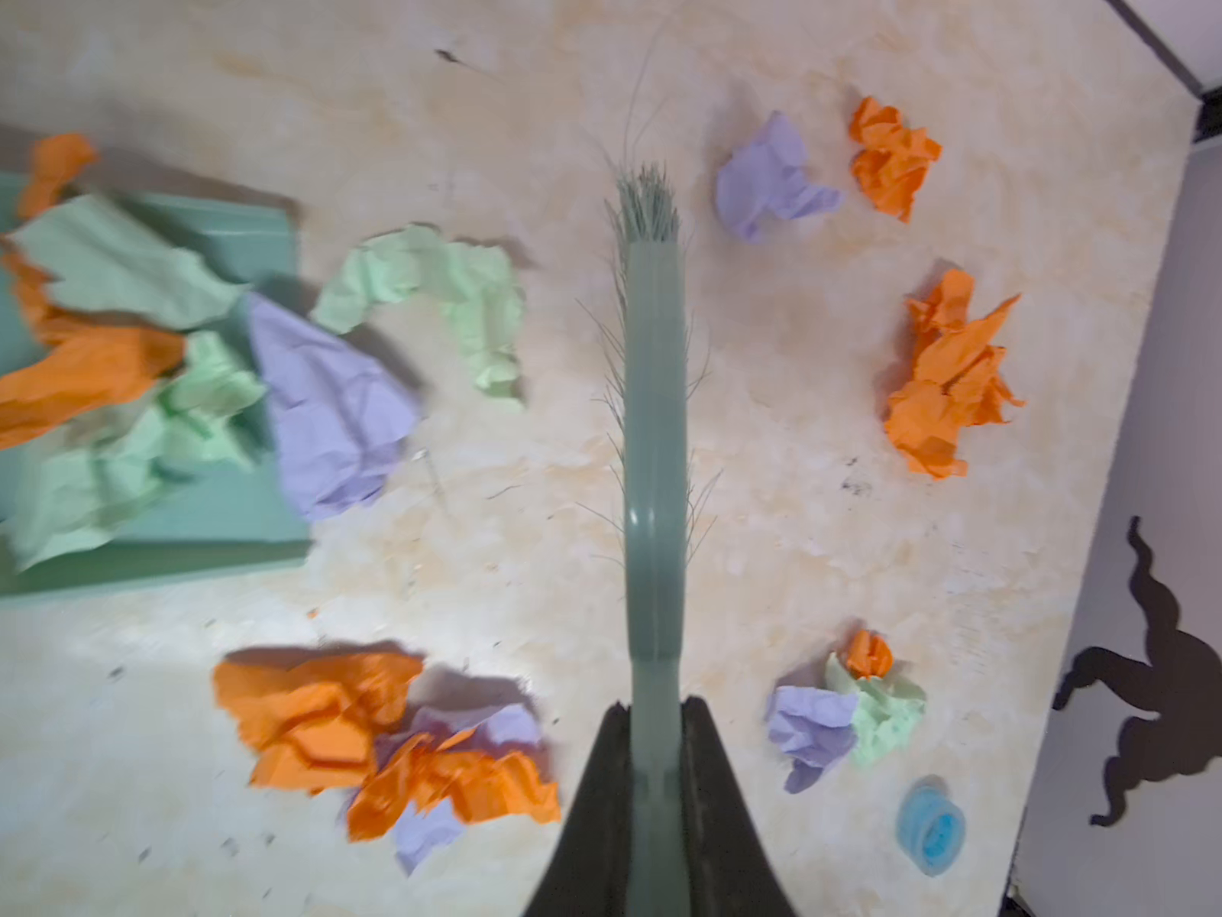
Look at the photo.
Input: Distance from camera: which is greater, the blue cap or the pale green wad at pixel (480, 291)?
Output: blue cap
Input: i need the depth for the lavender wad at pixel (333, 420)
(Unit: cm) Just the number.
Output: 22.5
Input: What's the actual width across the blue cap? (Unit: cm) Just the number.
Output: 4.8
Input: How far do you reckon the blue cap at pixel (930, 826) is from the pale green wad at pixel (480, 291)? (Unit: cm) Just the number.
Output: 45.6
